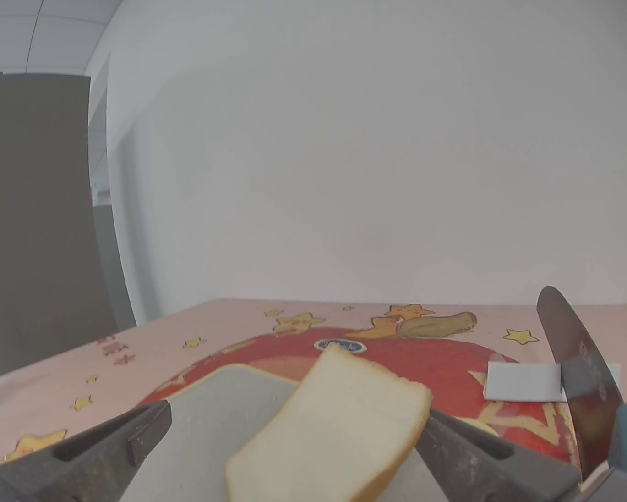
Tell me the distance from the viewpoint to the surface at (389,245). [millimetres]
About 394 mm.
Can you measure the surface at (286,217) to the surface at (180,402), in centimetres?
Approximately 38.9 cm.
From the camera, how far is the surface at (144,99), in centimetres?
76.0 cm.
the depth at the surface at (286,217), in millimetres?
489 mm, roughly.
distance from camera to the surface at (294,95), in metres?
Maybe 0.444 m.
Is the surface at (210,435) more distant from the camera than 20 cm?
Nope.
